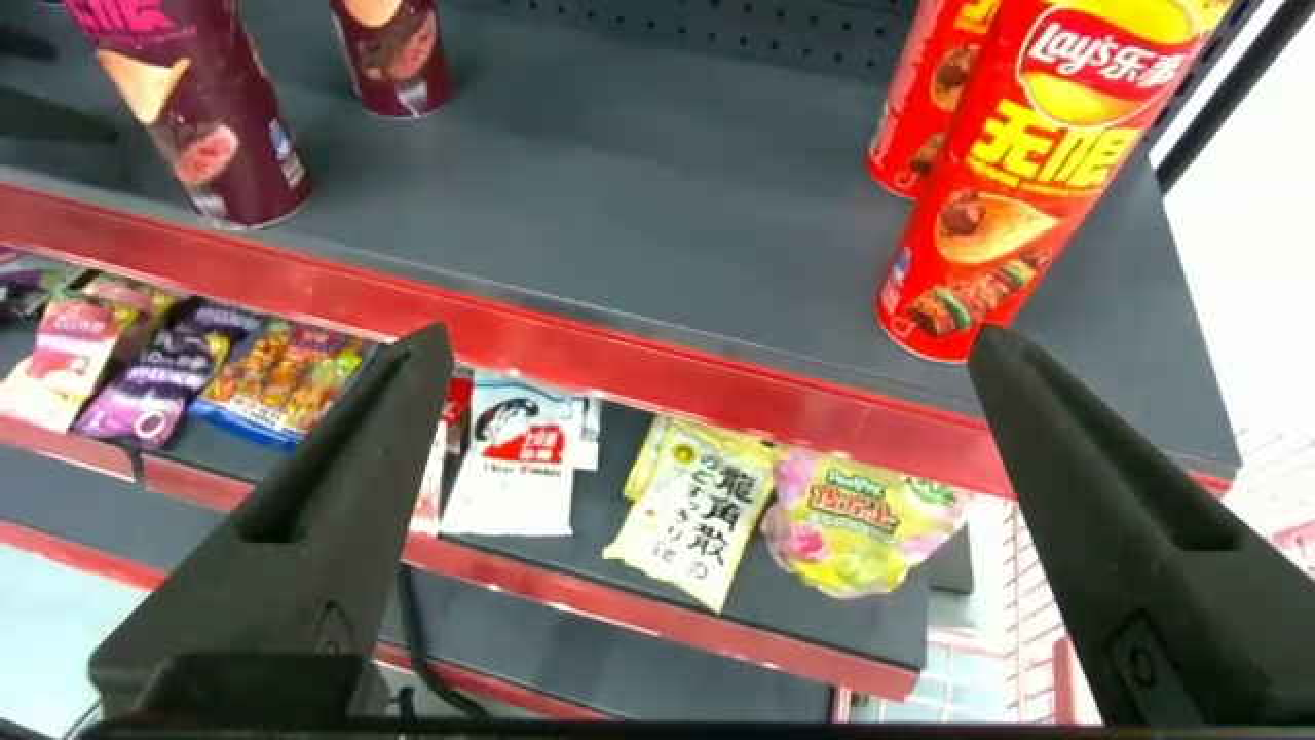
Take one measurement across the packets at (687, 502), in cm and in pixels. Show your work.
True size ≈ 14.6 cm
Endpoints: (630, 478), (753, 531)
Size in the image = sqrt((753 - 630)^2 + (531 - 478)^2) = 134 px
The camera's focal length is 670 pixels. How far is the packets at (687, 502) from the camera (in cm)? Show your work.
Distance from the camera = focal length * true size / size in the image = 670 * 14.6 / 134 = 73.0 cm
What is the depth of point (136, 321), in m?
0.833
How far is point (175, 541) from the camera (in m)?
1.090
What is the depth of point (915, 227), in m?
0.311
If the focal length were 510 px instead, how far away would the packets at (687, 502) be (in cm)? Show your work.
Distance from the camera = focal length * true size / size in the image = 510 * 14.6 / 134 = 55.6 cm
